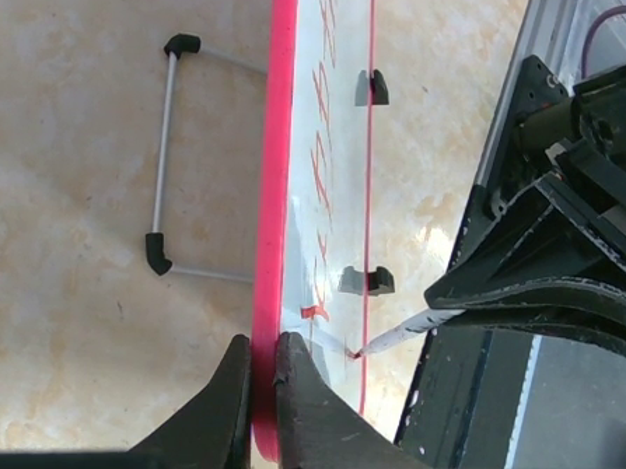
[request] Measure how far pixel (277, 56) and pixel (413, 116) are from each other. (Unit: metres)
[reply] 0.386 metres.
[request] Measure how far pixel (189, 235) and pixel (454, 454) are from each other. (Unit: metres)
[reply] 0.278 metres.
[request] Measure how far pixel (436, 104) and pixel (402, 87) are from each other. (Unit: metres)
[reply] 0.041 metres.
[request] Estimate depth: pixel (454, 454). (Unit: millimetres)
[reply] 481 millimetres.
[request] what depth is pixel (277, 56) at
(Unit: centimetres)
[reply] 15.7 centimetres.
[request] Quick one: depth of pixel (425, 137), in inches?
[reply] 21.0 inches.
